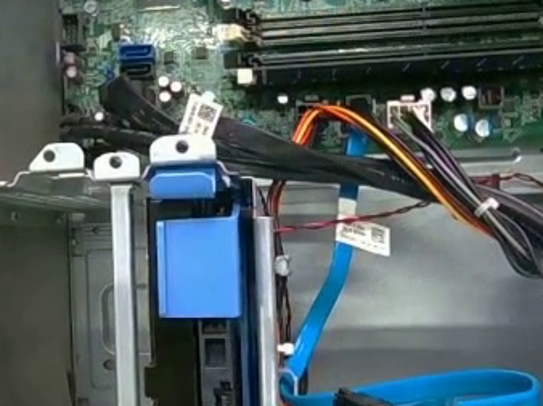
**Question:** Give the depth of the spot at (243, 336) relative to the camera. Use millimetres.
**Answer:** 172 mm

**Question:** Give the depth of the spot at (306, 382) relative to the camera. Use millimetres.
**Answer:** 287 mm

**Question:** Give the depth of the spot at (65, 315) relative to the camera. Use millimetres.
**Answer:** 302 mm

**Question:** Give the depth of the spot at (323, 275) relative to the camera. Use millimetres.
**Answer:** 321 mm

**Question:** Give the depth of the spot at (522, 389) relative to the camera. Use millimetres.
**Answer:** 185 mm

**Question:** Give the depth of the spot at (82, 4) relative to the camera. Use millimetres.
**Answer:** 310 mm

